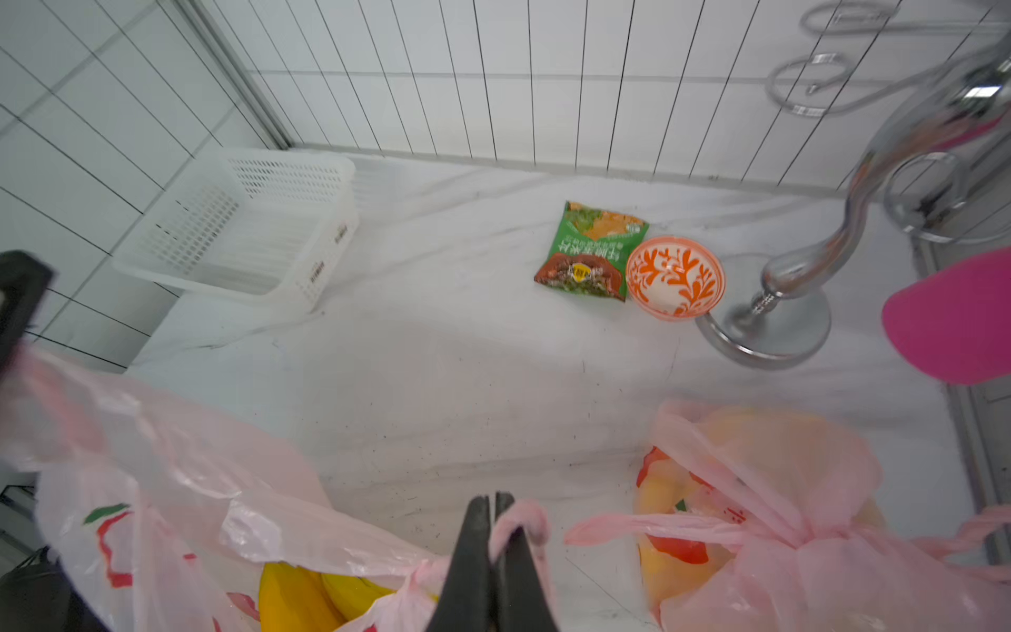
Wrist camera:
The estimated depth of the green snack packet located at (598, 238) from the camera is 52 centimeters.
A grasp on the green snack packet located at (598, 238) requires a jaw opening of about 11 centimeters.
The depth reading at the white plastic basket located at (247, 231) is 69 centimeters.
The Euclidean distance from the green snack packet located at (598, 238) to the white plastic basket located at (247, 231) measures 65 centimeters.
